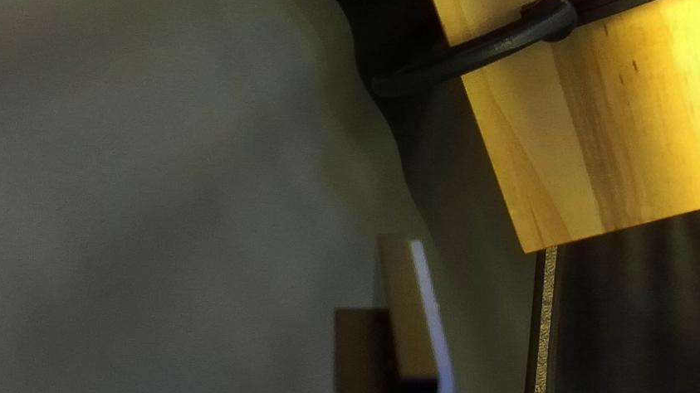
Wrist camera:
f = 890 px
The z-distance from the camera to the surface at (197, 369) is 397 mm.
The distance from the camera to the surface at (621, 186) is 591 mm.
The range from the camera to the surface at (290, 221) is 511 mm.
The distance from the camera to the surface at (554, 196) is 604 mm.
The camera depth at the surface at (295, 83) is 577 mm.
